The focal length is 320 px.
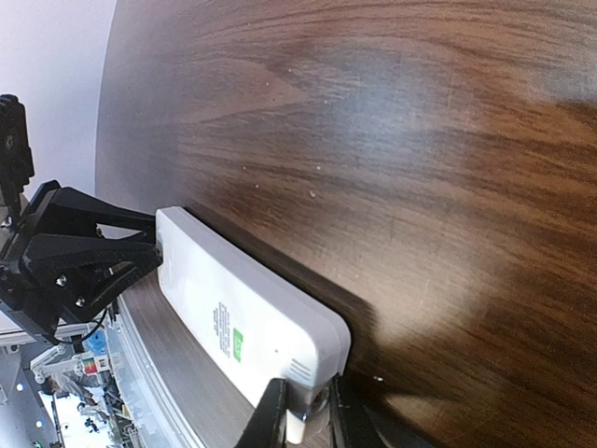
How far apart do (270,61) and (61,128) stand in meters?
0.65

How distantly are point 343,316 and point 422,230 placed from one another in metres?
0.04

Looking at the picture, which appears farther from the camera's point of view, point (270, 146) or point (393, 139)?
point (270, 146)

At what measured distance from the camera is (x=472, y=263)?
0.06m

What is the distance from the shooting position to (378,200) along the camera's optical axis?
7.8 cm

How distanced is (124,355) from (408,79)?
0.57 meters

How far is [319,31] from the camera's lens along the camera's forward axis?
0.282ft

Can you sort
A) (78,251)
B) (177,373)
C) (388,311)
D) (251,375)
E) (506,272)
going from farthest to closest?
(177,373)
(78,251)
(251,375)
(388,311)
(506,272)

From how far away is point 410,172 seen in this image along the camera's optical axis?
0.231 ft

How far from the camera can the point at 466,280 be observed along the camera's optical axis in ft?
0.20

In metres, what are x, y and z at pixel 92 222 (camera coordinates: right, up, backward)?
(-0.135, 0.000, -0.172)

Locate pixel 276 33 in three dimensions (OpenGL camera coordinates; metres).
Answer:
(-0.010, 0.069, -0.101)

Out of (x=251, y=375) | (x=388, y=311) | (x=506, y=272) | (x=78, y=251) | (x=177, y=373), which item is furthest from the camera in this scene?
(x=177, y=373)

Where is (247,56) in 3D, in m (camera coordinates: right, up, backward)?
(-0.022, 0.067, -0.115)

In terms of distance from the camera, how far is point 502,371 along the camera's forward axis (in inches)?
2.17

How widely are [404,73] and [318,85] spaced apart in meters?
0.03

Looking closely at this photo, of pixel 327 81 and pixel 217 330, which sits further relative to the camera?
pixel 217 330

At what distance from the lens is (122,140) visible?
30.7 centimetres

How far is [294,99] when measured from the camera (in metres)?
0.10

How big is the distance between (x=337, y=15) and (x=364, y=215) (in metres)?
0.06

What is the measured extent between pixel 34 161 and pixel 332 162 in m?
0.71

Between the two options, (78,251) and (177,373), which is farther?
(177,373)

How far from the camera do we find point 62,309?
6.01 inches
